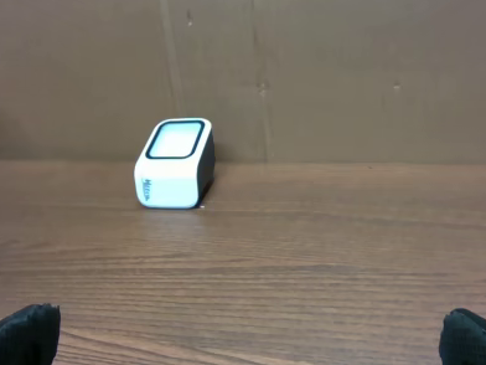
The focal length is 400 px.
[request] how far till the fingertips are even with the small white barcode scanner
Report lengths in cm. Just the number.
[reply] 41.0
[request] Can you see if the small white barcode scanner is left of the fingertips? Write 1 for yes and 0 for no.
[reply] 1
